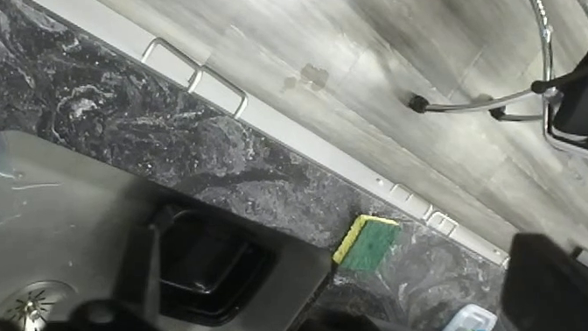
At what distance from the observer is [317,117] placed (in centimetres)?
211.2

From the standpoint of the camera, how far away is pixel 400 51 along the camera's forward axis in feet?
7.167

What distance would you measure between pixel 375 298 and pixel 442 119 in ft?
5.568

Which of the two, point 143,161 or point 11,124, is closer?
point 11,124

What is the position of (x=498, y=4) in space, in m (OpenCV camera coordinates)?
(0.711, -0.565, 2.379)

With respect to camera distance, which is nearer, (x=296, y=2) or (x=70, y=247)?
(x=70, y=247)

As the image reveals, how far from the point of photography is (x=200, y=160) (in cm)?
60.6

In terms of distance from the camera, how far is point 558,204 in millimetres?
3782

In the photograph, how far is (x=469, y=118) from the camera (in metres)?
2.690

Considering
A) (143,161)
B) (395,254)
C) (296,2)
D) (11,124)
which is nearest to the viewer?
(11,124)

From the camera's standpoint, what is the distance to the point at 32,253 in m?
0.722

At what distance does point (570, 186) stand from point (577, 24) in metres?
1.217

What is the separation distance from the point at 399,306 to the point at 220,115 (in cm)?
56.7

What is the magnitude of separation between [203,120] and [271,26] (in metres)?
1.253

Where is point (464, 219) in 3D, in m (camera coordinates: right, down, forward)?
(0.797, 0.257, 3.166)

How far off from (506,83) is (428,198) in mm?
561

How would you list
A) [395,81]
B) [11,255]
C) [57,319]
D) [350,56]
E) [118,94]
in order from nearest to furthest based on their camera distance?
[118,94] < [11,255] < [57,319] < [350,56] < [395,81]

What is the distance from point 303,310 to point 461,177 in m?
2.145

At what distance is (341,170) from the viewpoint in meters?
0.761

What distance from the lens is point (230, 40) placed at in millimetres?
1726

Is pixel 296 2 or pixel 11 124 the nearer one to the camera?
pixel 11 124

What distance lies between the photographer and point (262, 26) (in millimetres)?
1770

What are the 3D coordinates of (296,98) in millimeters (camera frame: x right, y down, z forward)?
(3, -207, 2003)
